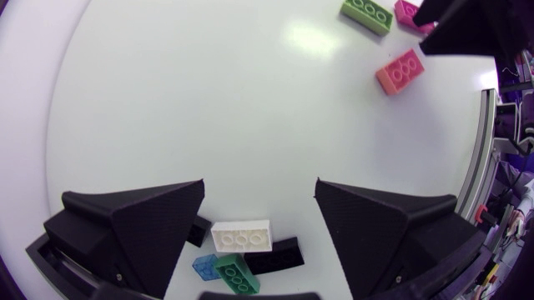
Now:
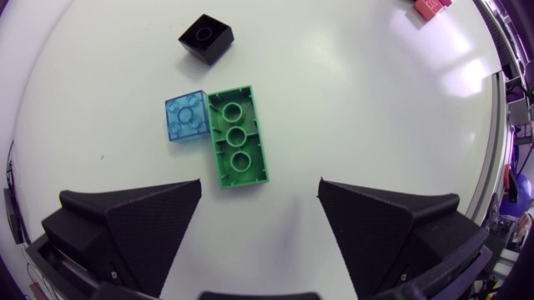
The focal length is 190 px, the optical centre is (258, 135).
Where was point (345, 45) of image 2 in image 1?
[294, 203]
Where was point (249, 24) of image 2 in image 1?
[215, 204]
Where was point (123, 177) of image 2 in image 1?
[183, 285]
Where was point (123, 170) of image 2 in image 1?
[181, 282]
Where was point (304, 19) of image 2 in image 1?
[255, 189]
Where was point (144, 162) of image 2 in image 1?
[192, 280]
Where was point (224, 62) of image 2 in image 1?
[212, 234]
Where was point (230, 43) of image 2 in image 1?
[210, 225]
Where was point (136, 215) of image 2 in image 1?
on the gripper
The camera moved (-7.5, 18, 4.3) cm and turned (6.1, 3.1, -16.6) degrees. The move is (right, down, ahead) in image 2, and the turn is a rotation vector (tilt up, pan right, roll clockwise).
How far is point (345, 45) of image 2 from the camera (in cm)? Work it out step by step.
In image 1: (294, 203)
Lens distortion: too large to triangulate
Estimated depth ≈ 14.3 cm
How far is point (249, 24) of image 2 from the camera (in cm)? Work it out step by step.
In image 1: (215, 204)
Lens distortion: too large to triangulate
Estimated depth ≈ 14.9 cm
